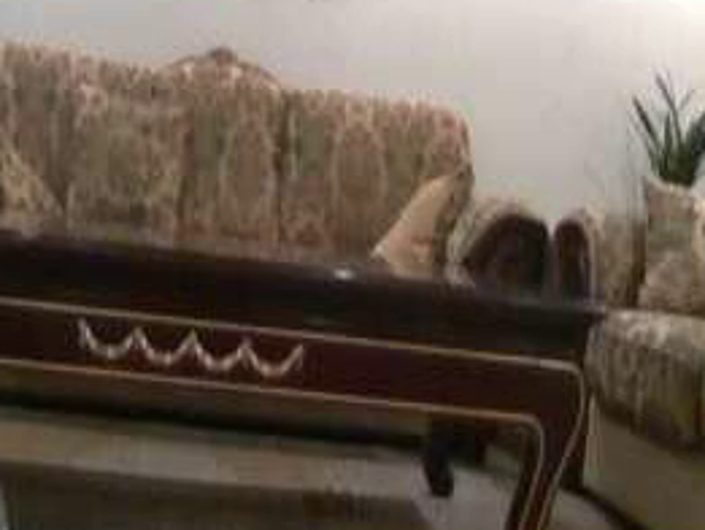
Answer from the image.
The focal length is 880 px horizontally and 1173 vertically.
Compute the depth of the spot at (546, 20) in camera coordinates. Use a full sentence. The spot at (546, 20) lies at roughly 389.9 cm from the camera.
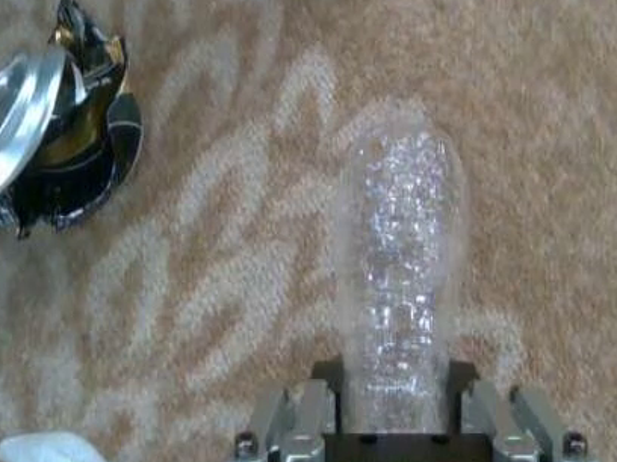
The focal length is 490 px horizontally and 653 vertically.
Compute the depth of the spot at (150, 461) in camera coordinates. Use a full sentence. The spot at (150, 461) lies at roughly 22.1 cm from the camera.
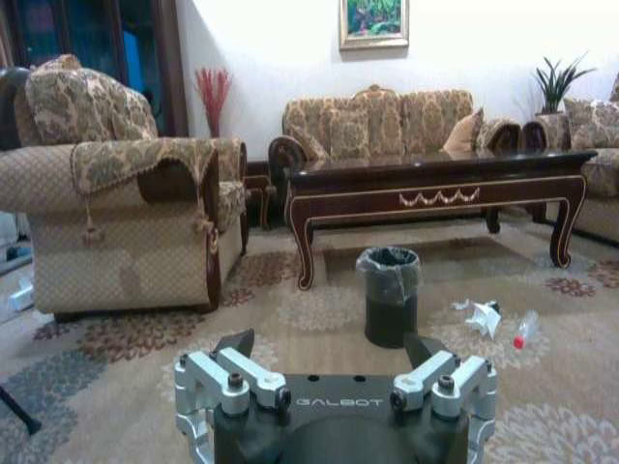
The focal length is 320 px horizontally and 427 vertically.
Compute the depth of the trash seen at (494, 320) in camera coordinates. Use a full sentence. The trash seen at (494, 320) lies at roughly 125.2 cm from the camera.
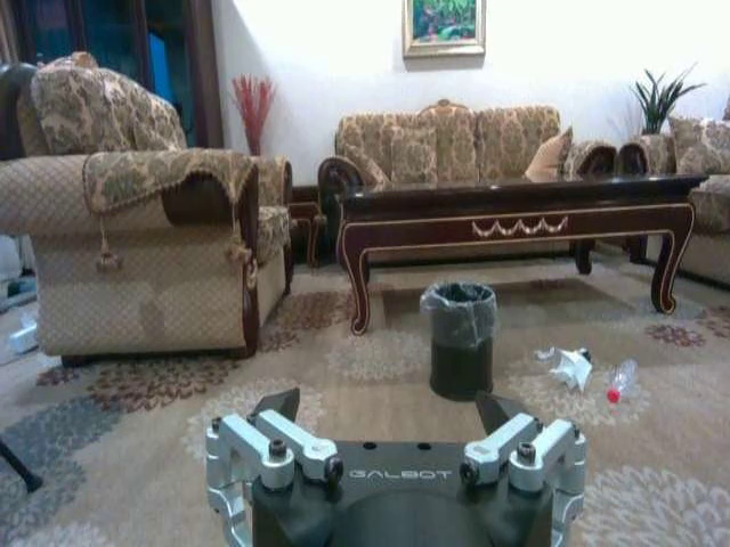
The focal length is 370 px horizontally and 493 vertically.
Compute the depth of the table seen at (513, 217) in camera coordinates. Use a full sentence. The table seen at (513, 217) lies at roughly 169.3 cm from the camera.
